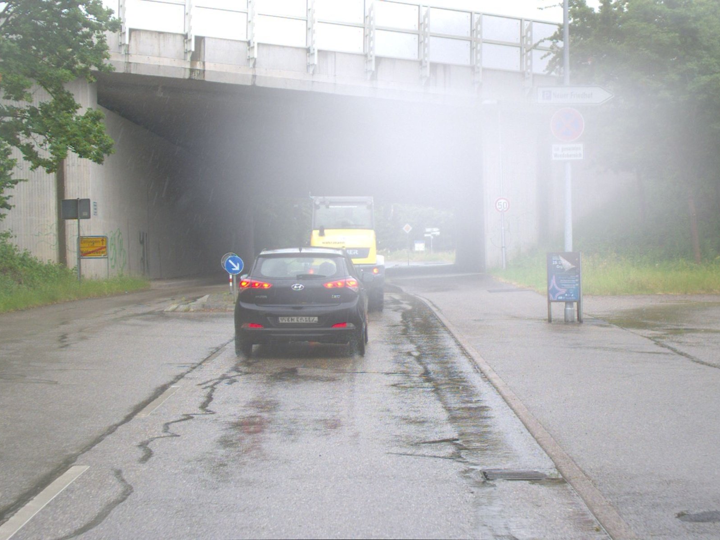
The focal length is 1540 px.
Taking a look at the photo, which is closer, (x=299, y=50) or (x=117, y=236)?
(x=117, y=236)

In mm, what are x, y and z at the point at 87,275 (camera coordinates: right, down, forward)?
(-8919, 166, 50467)

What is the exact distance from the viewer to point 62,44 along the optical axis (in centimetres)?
4089

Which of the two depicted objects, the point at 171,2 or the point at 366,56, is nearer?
the point at 171,2

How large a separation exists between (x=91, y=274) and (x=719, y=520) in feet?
141

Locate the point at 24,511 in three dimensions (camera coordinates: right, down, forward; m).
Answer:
(-1.88, 1.35, 8.64)

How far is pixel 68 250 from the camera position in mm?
53011

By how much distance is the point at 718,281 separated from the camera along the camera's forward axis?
39578mm

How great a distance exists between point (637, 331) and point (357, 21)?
35.1 m

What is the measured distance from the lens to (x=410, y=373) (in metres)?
17.8

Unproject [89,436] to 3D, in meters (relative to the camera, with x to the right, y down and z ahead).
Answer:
(-2.13, 1.30, 12.14)

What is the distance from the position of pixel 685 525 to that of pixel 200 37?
1883 inches

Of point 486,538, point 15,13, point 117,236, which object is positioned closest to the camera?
point 486,538

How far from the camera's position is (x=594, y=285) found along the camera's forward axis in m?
42.2

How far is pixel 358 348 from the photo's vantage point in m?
19.7

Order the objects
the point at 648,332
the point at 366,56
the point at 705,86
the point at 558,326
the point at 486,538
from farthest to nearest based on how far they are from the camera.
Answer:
the point at 366,56 > the point at 705,86 > the point at 558,326 > the point at 648,332 > the point at 486,538

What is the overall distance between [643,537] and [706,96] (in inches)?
1522

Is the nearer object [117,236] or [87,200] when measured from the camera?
[87,200]

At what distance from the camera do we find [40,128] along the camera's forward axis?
141ft

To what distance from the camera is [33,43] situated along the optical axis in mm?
41536

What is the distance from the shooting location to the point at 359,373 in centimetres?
1786

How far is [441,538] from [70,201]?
4640 cm

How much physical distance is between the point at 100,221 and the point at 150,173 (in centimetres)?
918
